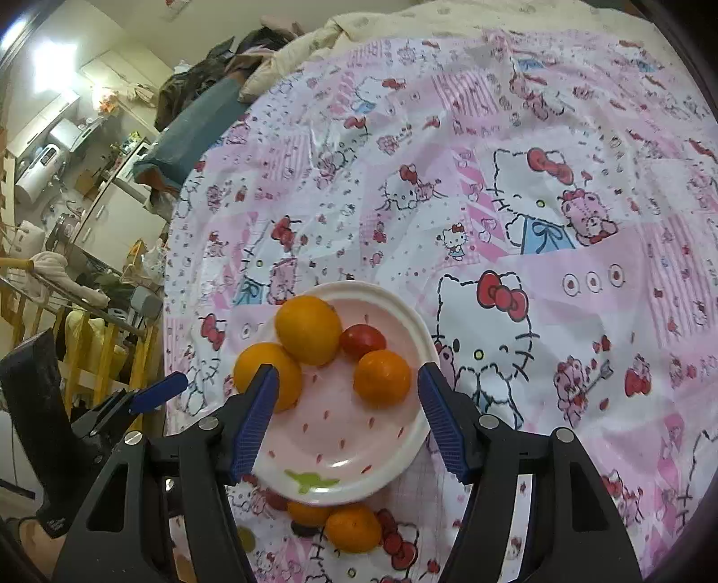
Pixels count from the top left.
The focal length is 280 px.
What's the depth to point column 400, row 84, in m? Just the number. 0.377
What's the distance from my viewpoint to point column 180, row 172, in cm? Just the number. 41.5
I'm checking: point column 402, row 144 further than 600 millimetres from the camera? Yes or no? no
